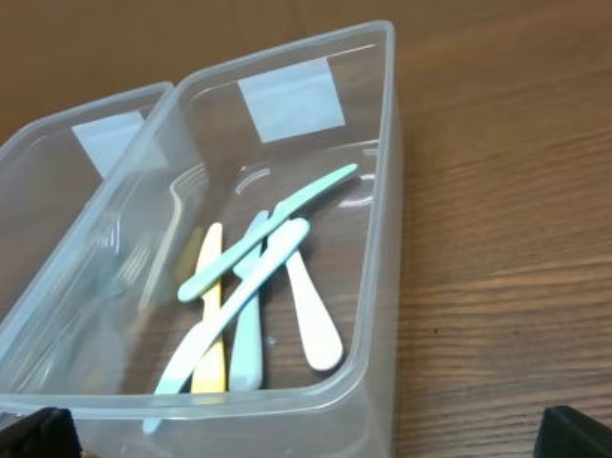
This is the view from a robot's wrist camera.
Question: Compute the depth of the yellow plastic knife located at (211, 369) in camera coordinates.
Answer: About 29.6 centimetres.

Question: sideways and vertical correction to aim the gripper at the white label located at (291, 96)?
Answer: 1.1 centimetres to the left / 1.9 centimetres up.

Question: To get my fingers lined up with the yellow plastic knife located at (211, 369), which way and how far do I move sideways?
Answer: 5.6 centimetres to the left.

Question: In this picture, the mint-green plastic knife located at (202, 281) is left of the gripper or right?
Answer: Left.

